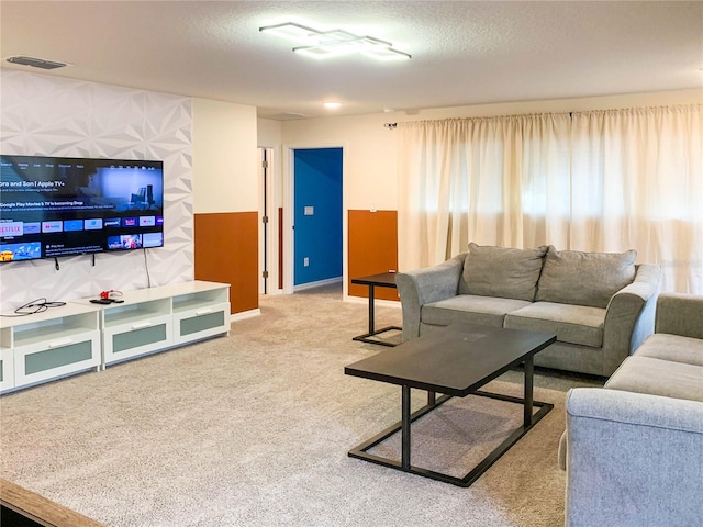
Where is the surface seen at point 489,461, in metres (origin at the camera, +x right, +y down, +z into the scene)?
(0.68, 0.98, 3.24)

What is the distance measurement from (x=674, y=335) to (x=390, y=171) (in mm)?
4092

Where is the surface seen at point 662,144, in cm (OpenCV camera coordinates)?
(278, -107, 584)

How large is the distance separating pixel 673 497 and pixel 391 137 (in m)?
5.75

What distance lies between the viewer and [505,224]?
665 centimetres

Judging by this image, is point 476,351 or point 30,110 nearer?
point 476,351

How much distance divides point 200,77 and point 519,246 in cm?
348

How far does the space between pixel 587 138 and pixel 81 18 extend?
4.61 metres

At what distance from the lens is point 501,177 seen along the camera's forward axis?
671 cm

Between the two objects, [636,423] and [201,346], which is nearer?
[636,423]

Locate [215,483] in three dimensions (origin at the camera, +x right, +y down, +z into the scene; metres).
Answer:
(-0.63, 1.03, 3.05)

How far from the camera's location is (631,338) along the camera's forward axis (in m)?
4.38

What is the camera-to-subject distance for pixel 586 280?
5117 mm

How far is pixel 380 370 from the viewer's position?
3.20m

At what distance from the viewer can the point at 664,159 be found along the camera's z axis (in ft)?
19.2

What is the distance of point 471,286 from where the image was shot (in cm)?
570

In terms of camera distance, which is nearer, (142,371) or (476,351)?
(476,351)

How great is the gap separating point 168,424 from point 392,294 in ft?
13.5

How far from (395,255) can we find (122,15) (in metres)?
4.67

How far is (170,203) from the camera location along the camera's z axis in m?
6.03

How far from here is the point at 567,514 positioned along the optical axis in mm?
2346

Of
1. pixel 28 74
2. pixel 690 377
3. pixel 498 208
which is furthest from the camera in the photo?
pixel 498 208

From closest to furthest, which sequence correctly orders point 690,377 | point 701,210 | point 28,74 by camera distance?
1. point 690,377
2. point 28,74
3. point 701,210
